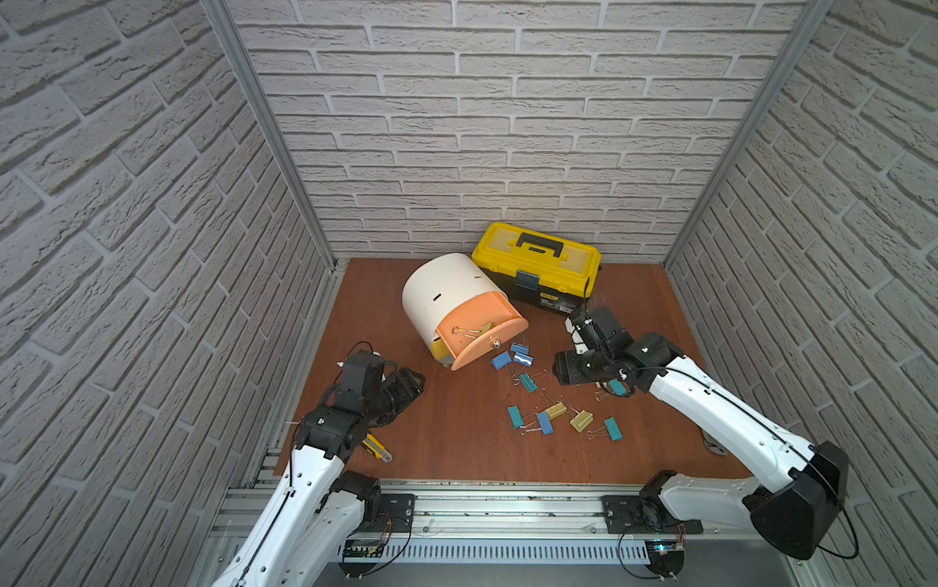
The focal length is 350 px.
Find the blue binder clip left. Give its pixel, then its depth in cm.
(503, 358), 98.2 cm
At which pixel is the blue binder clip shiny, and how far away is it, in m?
(524, 359), 0.980 m
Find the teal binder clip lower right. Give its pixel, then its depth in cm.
(609, 428), 87.0 cm
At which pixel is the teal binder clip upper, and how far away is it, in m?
(528, 382), 0.942 m
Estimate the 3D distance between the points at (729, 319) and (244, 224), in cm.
125.1
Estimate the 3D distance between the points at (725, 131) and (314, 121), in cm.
105.7
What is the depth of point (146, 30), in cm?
57.0
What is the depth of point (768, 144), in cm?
83.9
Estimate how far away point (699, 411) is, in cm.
47.7
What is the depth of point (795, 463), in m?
0.409
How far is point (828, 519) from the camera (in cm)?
42.7
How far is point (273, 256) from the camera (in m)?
0.927
